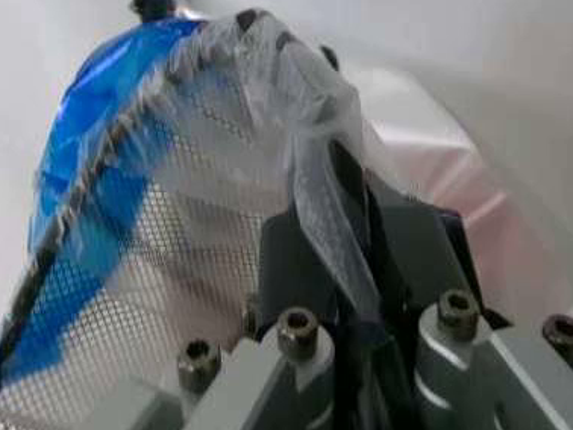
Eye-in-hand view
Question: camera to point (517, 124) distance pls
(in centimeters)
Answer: Around 36.9cm.

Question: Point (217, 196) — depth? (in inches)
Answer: Around 7.4in.

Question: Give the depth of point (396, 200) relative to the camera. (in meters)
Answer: Around 0.124m.

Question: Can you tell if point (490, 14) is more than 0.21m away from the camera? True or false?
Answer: True.

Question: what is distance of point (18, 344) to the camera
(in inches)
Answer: Around 8.5in.

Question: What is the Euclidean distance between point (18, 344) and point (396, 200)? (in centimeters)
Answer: Around 17.8cm.

